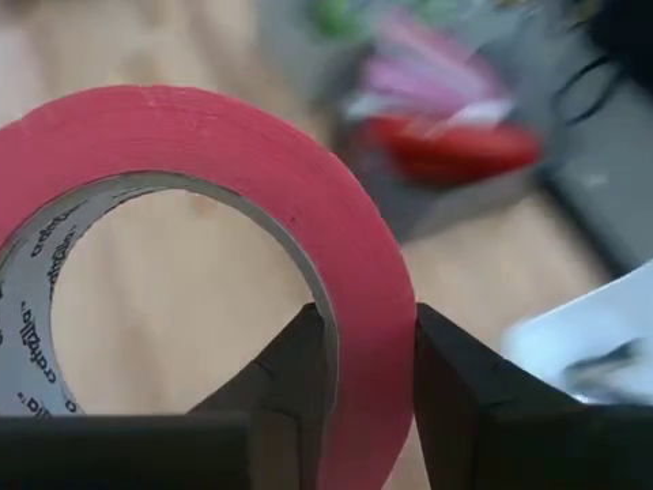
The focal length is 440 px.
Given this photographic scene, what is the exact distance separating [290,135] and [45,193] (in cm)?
5.3

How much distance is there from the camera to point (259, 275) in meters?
0.339

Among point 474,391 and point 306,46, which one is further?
point 306,46

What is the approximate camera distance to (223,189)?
0.093m

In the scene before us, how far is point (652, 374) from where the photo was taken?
1.149 feet

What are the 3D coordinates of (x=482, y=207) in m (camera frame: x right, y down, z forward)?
(0.134, -0.032, 0.379)

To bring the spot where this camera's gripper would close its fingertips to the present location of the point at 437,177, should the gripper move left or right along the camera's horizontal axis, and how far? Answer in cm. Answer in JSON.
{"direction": "right", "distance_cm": 8.7}

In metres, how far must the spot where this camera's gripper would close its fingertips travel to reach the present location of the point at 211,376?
0.218

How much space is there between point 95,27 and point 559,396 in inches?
20.18

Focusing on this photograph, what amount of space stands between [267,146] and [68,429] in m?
0.068

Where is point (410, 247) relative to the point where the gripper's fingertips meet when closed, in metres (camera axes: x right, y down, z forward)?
(0.062, -0.018, 0.271)

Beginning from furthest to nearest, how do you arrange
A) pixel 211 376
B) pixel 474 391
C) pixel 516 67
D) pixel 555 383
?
pixel 516 67, pixel 555 383, pixel 211 376, pixel 474 391

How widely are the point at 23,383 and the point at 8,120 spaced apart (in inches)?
13.69

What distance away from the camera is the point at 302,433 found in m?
0.061

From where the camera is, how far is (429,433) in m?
0.084

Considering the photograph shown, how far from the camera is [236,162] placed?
92 millimetres

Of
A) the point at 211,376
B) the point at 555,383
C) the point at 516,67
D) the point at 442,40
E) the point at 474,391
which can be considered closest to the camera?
the point at 474,391

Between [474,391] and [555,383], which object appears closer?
[474,391]

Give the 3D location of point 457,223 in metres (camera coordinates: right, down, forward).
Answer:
(0.119, -0.019, 0.400)

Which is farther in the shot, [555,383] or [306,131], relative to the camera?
[306,131]

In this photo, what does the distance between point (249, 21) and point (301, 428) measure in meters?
0.509

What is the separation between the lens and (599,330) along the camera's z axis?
362 millimetres

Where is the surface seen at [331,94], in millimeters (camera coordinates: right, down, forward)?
(4, -136, 401)

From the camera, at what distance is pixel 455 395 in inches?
2.81

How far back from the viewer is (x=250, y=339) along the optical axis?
315 mm

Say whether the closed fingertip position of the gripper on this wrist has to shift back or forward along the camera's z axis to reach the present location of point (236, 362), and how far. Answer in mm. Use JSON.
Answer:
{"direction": "forward", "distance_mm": 195}

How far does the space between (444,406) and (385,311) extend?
0.025m
